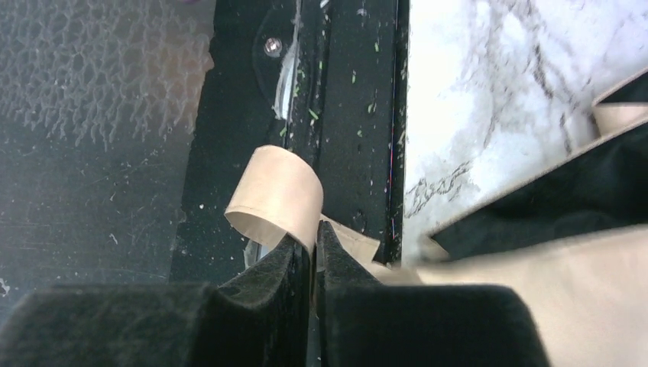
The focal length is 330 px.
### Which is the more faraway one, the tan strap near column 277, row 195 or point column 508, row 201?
Point column 508, row 201

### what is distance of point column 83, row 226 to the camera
21.4 cm

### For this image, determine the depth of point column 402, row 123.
18.2 cm

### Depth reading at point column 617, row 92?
15.6 cm

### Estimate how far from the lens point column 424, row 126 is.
17.8 cm

